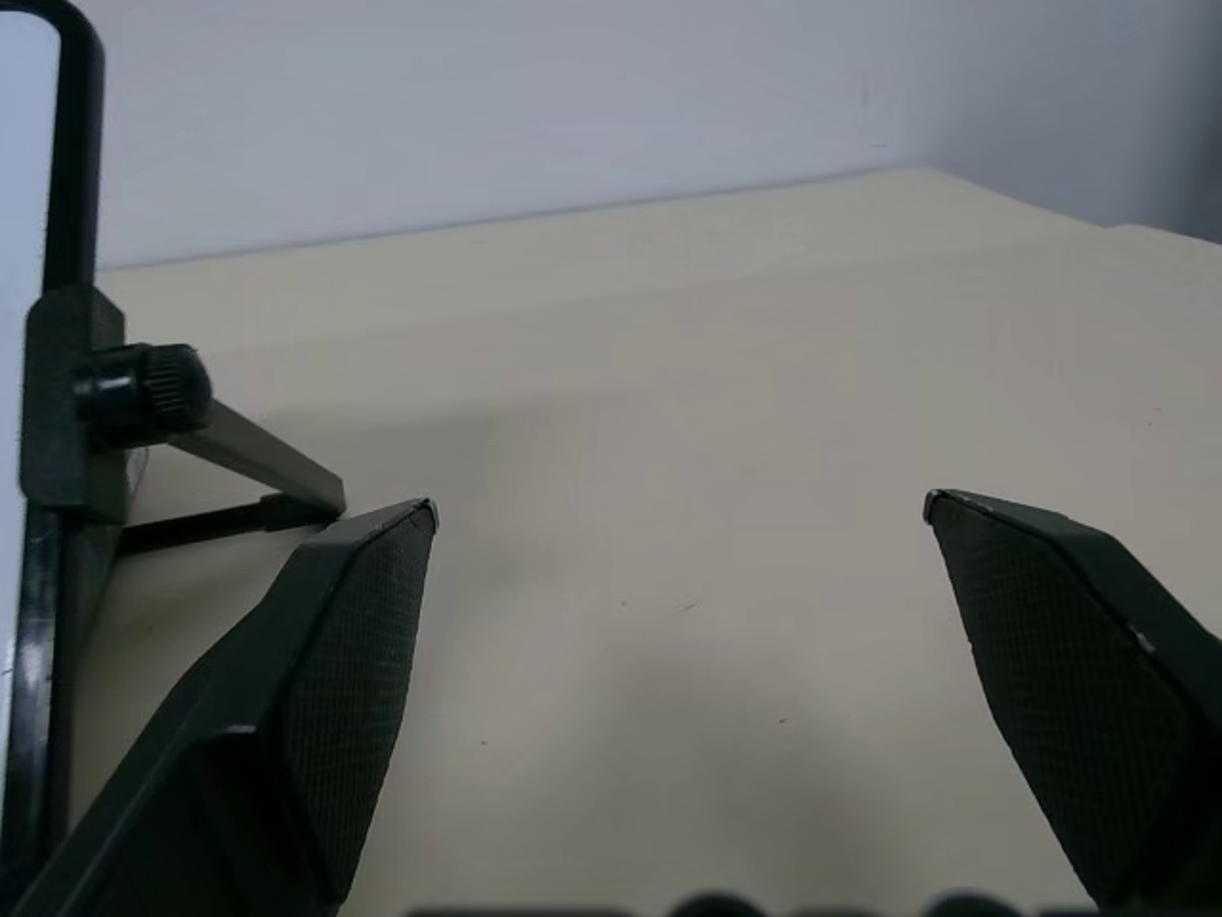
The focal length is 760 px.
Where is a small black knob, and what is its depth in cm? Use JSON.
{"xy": [142, 392], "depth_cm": 10.7}
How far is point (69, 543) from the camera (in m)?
0.103
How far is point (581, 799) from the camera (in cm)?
13.7
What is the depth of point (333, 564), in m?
0.074
